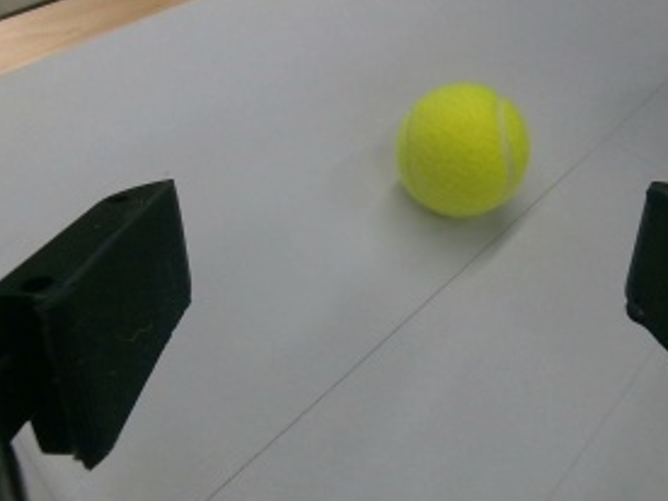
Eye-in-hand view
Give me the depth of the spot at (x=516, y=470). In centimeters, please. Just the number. 20.4
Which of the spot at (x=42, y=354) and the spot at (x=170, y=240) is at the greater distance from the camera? spot at (x=170, y=240)
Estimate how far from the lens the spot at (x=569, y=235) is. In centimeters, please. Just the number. 27.7
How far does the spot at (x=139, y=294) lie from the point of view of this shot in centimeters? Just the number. 8.4
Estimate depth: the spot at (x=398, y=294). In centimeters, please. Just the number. 25.3
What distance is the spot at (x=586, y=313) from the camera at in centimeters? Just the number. 24.8
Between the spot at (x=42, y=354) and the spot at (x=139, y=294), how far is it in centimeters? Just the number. 1.8
